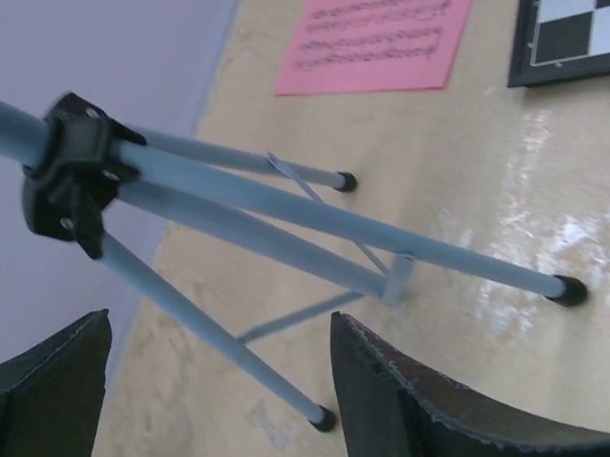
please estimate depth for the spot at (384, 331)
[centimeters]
42.3 cm.
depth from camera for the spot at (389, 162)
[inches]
18.5 in.
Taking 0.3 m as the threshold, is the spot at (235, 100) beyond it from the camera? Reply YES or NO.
YES.
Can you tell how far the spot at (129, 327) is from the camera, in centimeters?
63.4 cm.
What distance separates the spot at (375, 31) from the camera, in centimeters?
52.6 cm.
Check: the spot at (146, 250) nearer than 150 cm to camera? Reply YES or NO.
YES.
